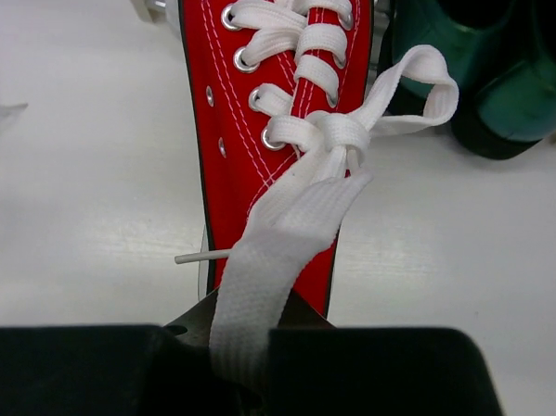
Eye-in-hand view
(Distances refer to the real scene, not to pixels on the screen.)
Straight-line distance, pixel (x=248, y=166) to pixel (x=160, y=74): 30.4 centimeters.
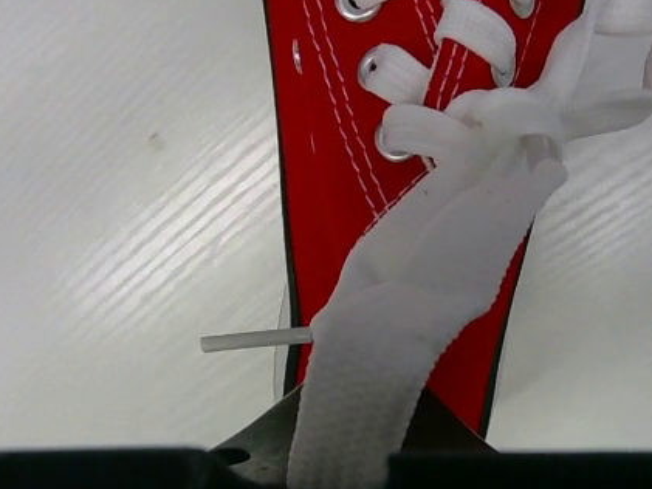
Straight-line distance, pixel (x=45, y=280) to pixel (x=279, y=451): 18.2 centimeters.
